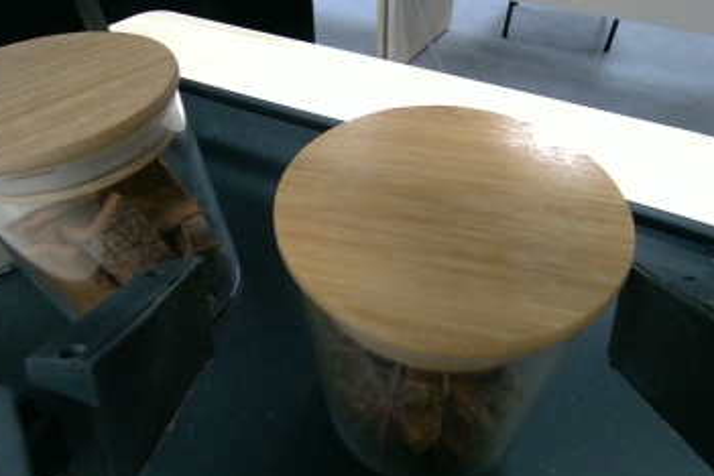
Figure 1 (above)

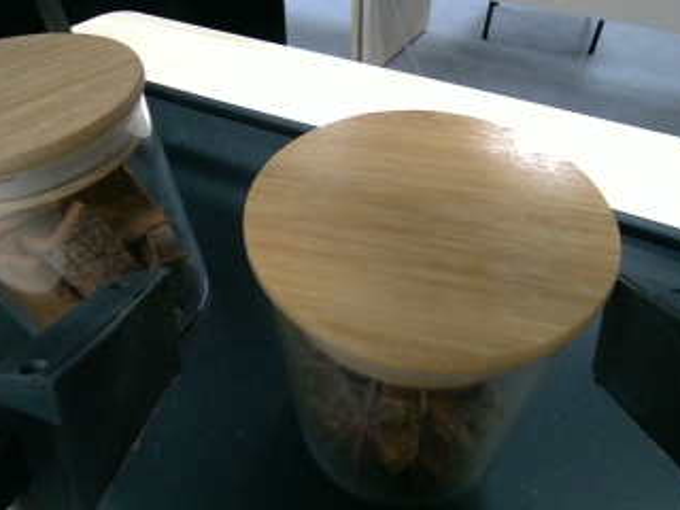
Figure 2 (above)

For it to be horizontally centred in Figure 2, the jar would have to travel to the right.
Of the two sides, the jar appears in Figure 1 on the left.
